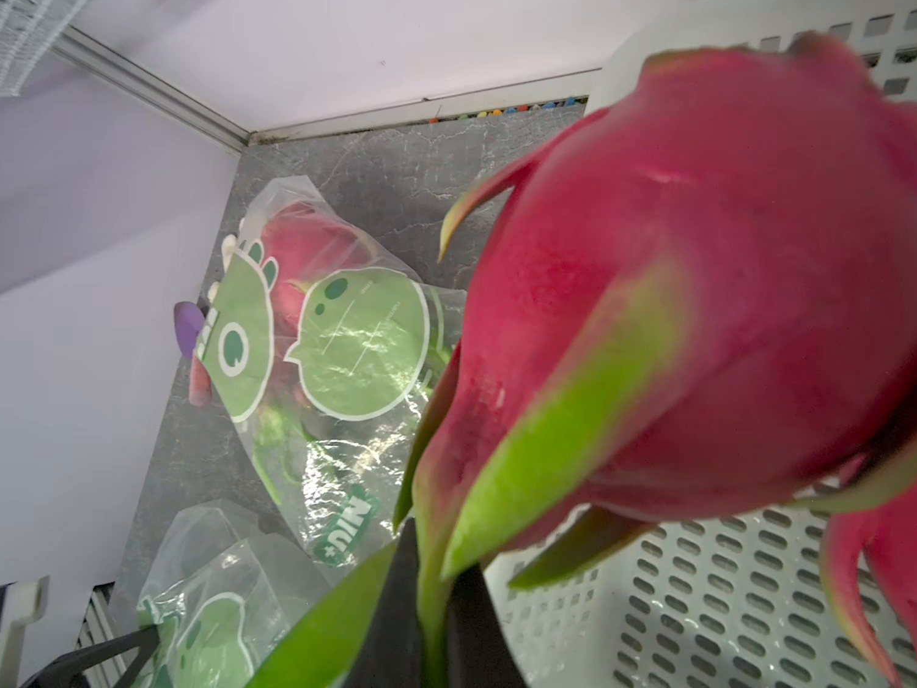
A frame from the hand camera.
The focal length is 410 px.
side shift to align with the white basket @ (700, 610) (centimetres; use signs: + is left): -4.8
